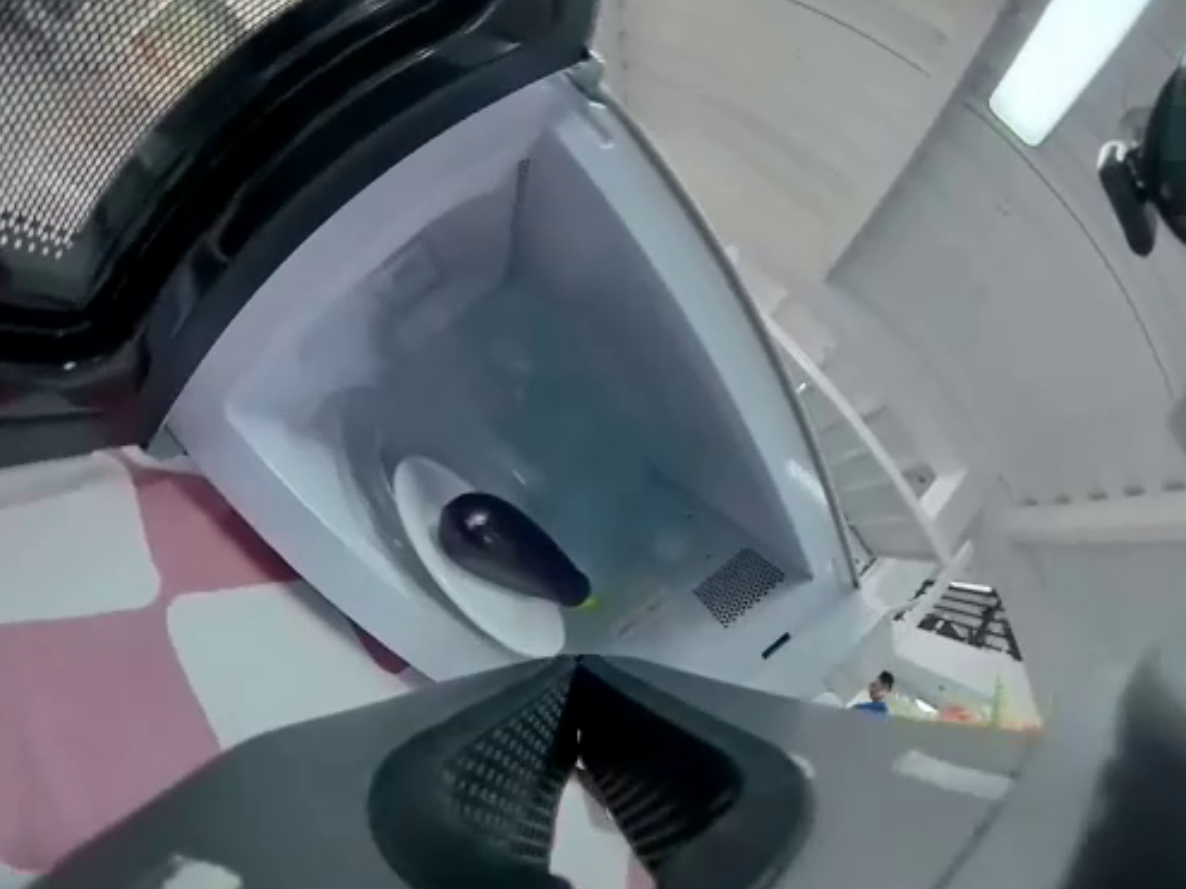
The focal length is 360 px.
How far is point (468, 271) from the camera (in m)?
0.28
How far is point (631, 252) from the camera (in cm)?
13.9
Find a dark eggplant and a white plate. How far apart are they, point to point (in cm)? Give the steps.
Dark eggplant: at (485, 535), depth ≈ 18.1 cm
White plate: at (528, 626), depth ≈ 20.1 cm
Gap across the image ≈ 6.0 cm
Depth gap = 20.1 − 18.1 = 2.0 cm
Straight-line distance = √(gap across the image² + depth gap²) = √(6.0² + 2.0²) = 6.3 cm
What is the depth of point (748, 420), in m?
0.16
